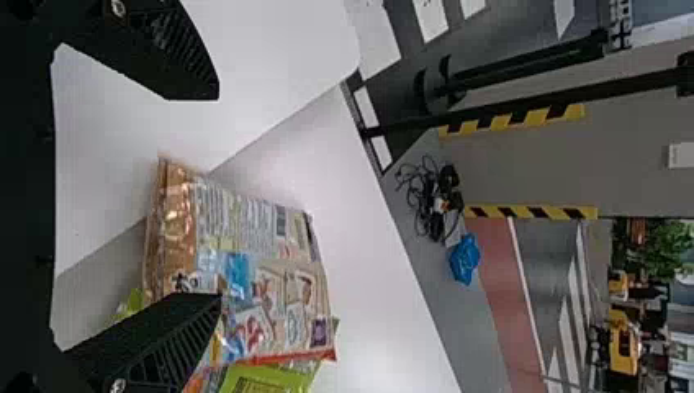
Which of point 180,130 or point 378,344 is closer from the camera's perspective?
point 180,130

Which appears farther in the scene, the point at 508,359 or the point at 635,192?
the point at 508,359

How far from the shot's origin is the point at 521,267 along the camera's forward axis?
12.756 ft

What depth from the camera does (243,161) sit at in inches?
14.64

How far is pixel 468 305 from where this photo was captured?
8.588 ft

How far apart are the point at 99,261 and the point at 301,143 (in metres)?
0.24

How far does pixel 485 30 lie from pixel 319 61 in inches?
120.65

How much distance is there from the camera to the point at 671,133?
1.60 metres

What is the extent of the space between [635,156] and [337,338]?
1911 millimetres

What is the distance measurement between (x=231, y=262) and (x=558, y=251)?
5847 millimetres

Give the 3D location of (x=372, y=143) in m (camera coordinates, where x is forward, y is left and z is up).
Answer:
(1.743, -0.096, 0.253)

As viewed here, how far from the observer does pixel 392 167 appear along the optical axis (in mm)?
1878

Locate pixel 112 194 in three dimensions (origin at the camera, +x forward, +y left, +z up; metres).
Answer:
(0.256, 0.174, 0.001)

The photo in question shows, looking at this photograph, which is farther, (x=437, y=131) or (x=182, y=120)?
(x=437, y=131)

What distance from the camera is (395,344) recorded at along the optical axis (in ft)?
1.94

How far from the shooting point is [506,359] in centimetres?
343.1

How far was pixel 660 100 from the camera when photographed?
61.69 inches
